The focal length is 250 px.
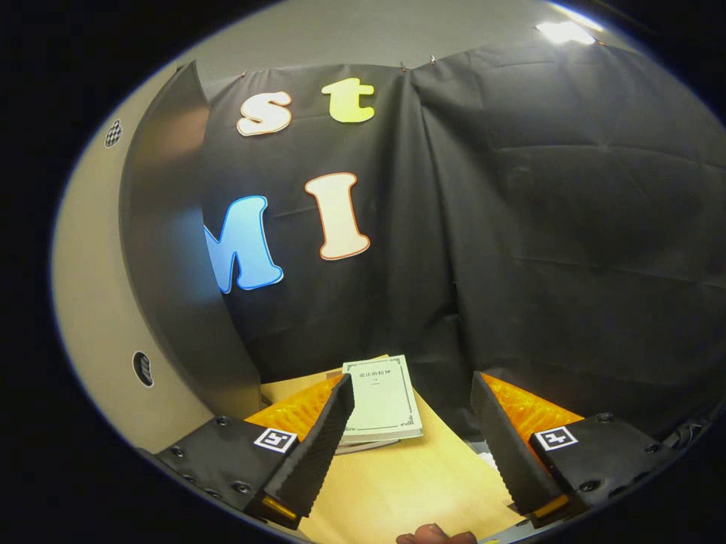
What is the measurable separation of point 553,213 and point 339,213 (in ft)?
2.036

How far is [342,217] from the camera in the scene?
73.6cm

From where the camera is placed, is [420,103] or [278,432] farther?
[420,103]

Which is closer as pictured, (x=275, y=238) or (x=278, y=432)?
(x=278, y=432)

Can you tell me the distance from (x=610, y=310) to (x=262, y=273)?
0.970 metres

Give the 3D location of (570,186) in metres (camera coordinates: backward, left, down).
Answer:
(-0.403, -0.505, -0.259)

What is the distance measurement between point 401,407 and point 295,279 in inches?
19.54

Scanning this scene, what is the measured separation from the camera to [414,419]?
356mm

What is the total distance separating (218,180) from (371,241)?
0.549 meters

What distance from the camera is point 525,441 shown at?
0.054 metres

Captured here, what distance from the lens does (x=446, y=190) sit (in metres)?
0.668

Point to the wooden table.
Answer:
[402, 491]

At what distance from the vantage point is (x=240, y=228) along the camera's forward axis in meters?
0.625

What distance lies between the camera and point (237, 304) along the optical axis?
0.648 meters

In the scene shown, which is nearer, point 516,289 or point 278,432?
point 278,432

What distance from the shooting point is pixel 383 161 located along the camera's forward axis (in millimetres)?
742

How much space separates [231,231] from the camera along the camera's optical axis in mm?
614

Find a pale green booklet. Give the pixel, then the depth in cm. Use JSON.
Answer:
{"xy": [379, 396], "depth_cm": 43.9}

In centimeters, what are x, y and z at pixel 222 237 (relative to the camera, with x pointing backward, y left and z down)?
(-60.5, 40.8, -11.1)
